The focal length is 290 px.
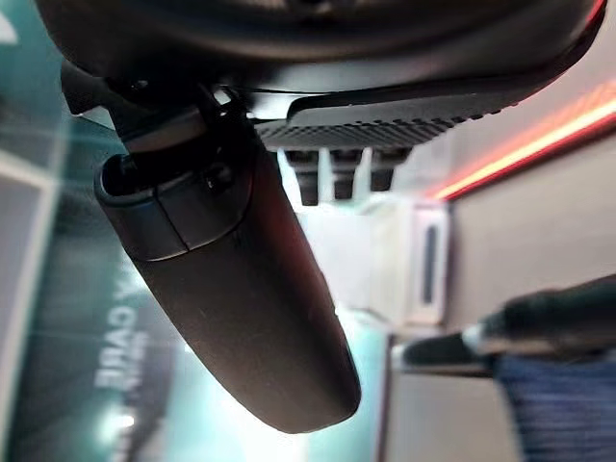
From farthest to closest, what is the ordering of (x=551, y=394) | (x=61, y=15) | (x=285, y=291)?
(x=551, y=394)
(x=285, y=291)
(x=61, y=15)

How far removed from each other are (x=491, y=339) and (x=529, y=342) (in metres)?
0.028

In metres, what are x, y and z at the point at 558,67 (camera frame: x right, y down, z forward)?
(0.049, -0.034, 0.056)

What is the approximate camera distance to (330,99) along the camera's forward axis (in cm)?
6.1

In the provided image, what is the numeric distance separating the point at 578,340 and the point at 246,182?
0.596 ft

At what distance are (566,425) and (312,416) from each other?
0.195 m

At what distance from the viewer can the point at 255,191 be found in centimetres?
6.2

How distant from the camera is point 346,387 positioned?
0.292 ft

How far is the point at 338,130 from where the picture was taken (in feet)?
0.249

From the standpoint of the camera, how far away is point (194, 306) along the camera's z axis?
0.068 m

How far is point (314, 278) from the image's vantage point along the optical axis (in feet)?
0.249

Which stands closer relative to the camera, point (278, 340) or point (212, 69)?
point (212, 69)

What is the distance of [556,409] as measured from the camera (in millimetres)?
181

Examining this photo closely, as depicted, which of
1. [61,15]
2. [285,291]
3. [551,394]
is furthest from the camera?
[551,394]

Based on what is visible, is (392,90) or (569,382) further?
(569,382)

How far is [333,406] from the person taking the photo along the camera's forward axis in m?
0.086

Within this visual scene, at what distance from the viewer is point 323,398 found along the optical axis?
83mm

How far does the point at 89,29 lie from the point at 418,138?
7.4 centimetres

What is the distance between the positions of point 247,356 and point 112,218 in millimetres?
44

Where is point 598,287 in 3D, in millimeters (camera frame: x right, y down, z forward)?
(138, 23, 136)

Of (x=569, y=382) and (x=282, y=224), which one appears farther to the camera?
(x=569, y=382)

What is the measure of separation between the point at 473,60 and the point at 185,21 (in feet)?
0.163

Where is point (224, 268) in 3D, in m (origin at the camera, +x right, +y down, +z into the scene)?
(-0.018, 0.006, 0.064)
